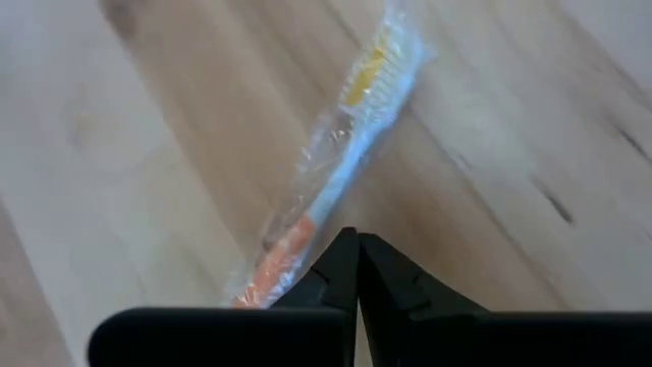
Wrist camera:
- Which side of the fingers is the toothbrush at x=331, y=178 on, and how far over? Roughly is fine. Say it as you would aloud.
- Nine millimetres left.
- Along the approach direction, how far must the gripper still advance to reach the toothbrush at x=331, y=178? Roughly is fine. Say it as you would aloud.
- Eight millimetres.
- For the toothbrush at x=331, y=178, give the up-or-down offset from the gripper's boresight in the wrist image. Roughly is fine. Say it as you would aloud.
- Nineteen millimetres up.
